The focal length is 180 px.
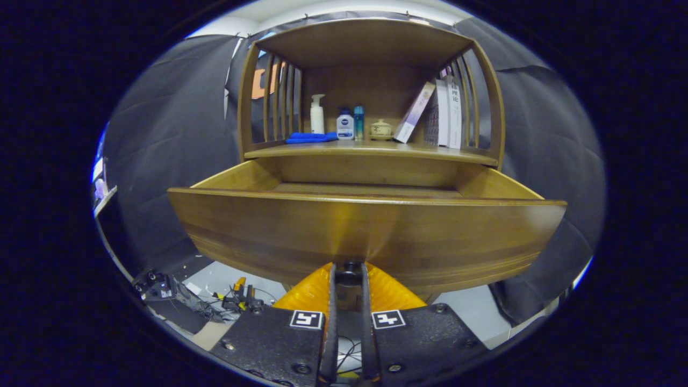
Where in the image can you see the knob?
[349,278]

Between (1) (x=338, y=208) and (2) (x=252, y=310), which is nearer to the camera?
(2) (x=252, y=310)

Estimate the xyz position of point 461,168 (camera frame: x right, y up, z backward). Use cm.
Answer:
(28.5, 9.3, -37.2)

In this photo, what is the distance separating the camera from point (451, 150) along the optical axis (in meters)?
0.339

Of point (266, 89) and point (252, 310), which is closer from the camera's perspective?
point (252, 310)

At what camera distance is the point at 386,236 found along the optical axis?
0.138 m

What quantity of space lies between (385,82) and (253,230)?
2.169 ft

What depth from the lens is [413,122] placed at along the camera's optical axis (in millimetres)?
413

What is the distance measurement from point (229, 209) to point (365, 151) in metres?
0.236

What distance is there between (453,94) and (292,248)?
21.72 inches

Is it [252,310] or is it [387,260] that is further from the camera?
[387,260]

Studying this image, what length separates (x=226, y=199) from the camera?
0.141 metres

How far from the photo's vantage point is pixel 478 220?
0.411ft

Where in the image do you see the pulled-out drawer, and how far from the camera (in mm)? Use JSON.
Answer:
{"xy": [366, 231], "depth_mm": 138}

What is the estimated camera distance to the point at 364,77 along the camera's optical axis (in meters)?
0.487

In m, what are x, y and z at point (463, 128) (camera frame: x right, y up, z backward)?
(0.320, 0.230, -0.376)

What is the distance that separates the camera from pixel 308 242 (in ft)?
0.490

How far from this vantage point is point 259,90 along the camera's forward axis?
777mm

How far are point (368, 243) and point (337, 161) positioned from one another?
32.2 cm
